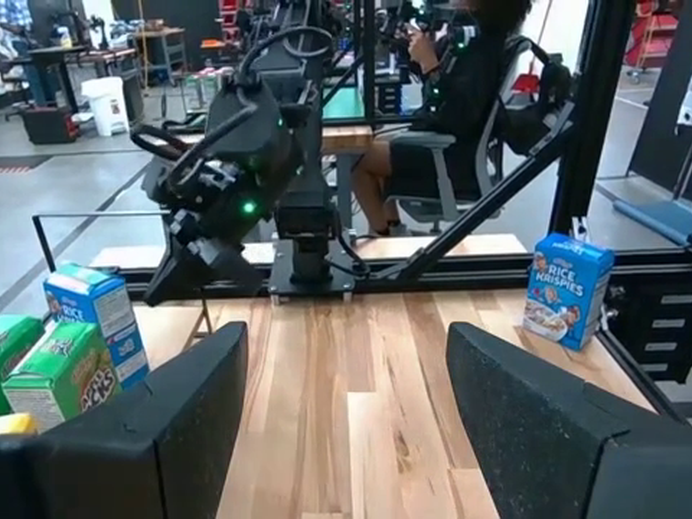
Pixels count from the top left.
I'd like the distance from the camera to the spot at x=648, y=183.
3.40 m.

Not the pixel distance, the real one: how far is the spot at x=648, y=183 from the spot at x=561, y=68?
1.92 m.

Tell me which of the spot at x=561, y=68 and the seated person @ x=453, y=87 sits nearer to the lens.
The seated person @ x=453, y=87.

How far is the spot at x=261, y=421 from where the picture was taken?
0.49 m.

Checking: how far is the seated person @ x=453, y=87 from the spot at x=433, y=127?
0.16 m.

